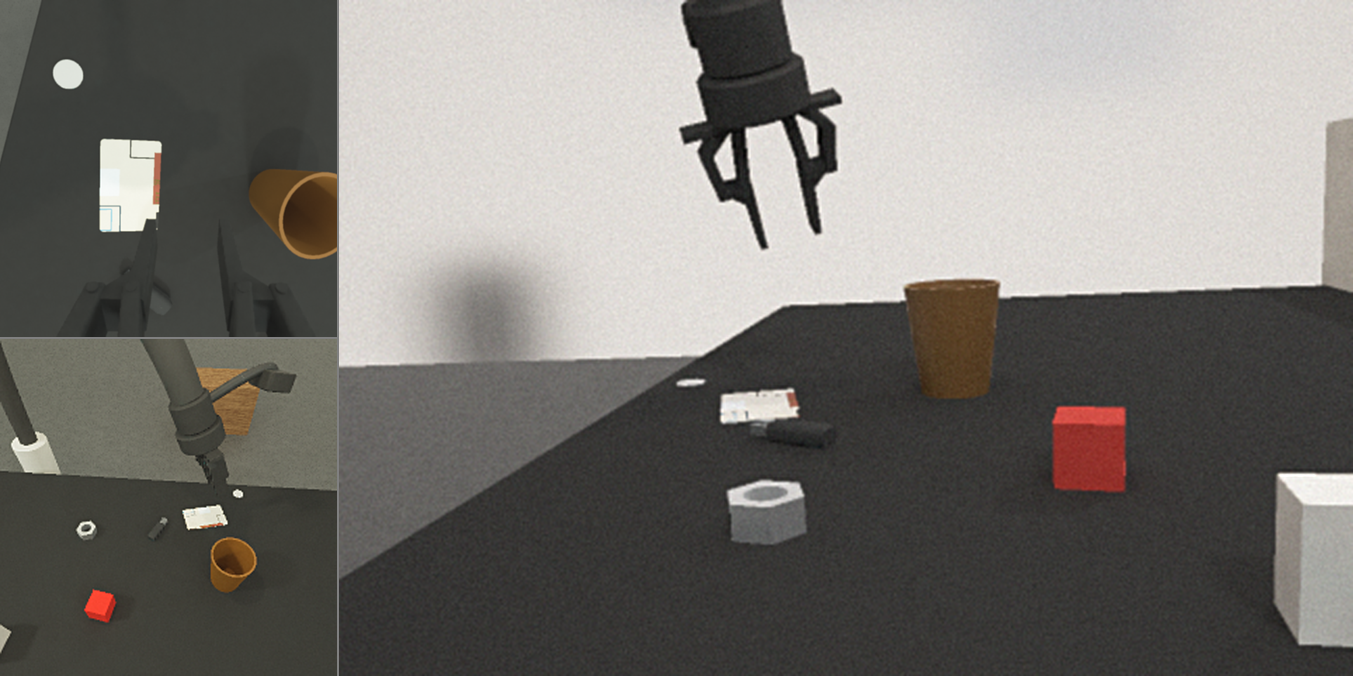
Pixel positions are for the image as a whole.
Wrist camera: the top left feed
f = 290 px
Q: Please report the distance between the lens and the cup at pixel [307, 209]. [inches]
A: Approximately 10.4 inches
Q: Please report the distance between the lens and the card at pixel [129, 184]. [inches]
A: Approximately 10.5 inches
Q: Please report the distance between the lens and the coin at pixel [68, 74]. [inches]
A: Approximately 9.6 inches
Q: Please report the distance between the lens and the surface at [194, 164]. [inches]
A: Approximately 10.8 inches
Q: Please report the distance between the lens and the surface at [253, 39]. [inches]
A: Approximately 10.3 inches
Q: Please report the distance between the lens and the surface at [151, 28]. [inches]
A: Approximately 9.8 inches
